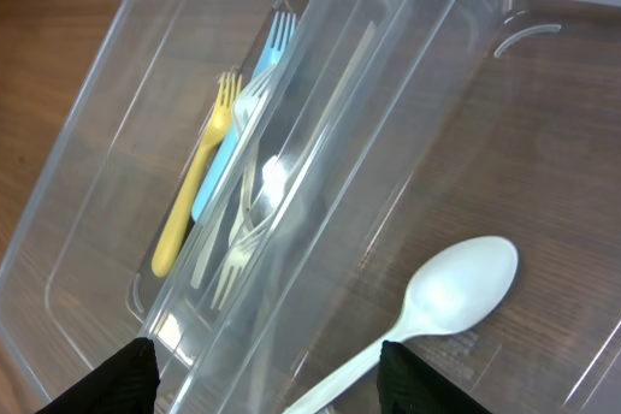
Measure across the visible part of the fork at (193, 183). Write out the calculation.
True span ≈ 16.5 cm
Edge pixels: (159, 276), (235, 74)
Apparent span = √((235 − 159)² + (276 − 74)²) = 216 px
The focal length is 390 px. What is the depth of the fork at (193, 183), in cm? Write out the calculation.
Depth = focal length × true span ÷ apparent span = 390 × 16.5 ÷ 216 = 29.8 cm
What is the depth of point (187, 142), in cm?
31.4
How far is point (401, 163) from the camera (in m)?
0.23
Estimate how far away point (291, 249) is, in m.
0.25
